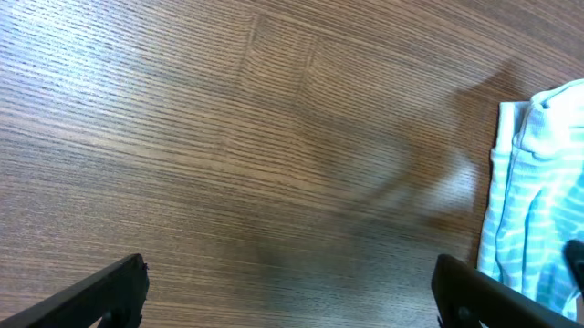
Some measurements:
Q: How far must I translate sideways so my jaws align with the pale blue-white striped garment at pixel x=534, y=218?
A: 7.6 in right.
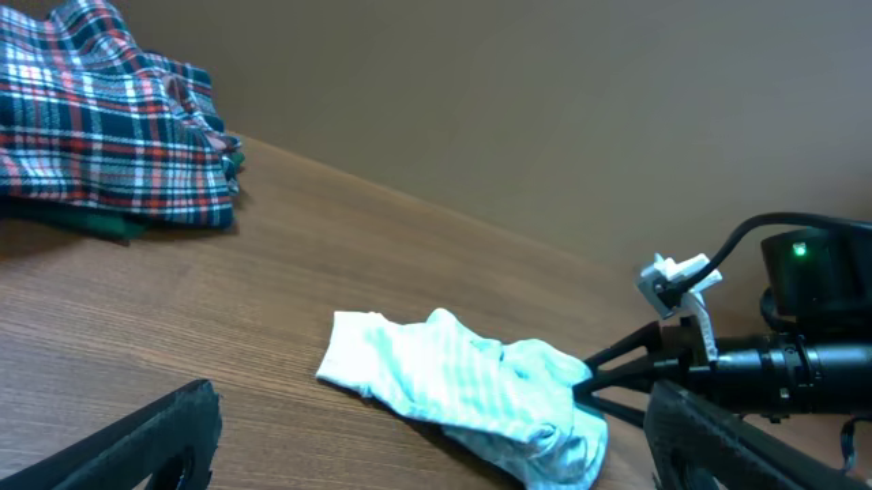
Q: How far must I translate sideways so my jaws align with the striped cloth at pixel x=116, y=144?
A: 9.0 in left.
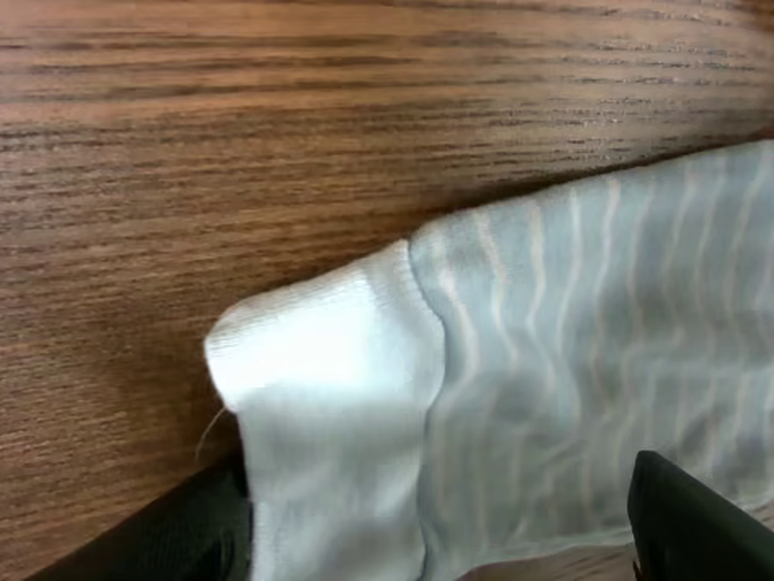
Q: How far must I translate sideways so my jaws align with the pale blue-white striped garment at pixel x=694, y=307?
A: 2.3 in right.
